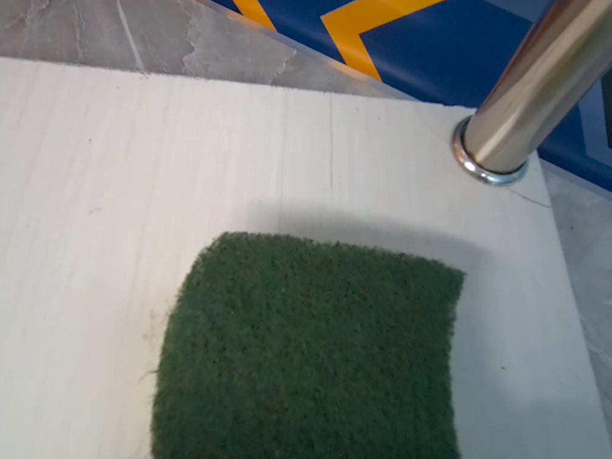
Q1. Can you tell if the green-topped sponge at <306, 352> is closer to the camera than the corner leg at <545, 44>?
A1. Yes.

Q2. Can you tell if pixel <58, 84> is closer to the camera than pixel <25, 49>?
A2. Yes.

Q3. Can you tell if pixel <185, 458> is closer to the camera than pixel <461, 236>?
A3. Yes.

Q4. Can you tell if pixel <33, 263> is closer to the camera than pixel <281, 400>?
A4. No.

